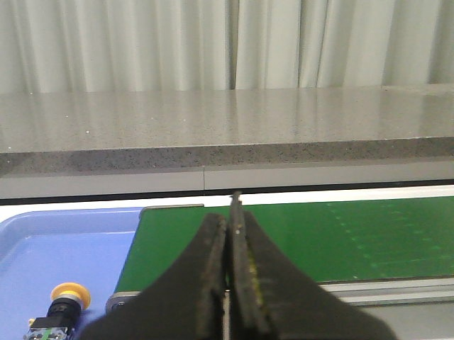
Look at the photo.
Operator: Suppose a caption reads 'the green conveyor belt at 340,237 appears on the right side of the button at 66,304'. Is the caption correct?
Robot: Yes.
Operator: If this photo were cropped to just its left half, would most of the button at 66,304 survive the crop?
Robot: Yes.
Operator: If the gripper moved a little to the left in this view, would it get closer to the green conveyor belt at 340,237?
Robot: No.
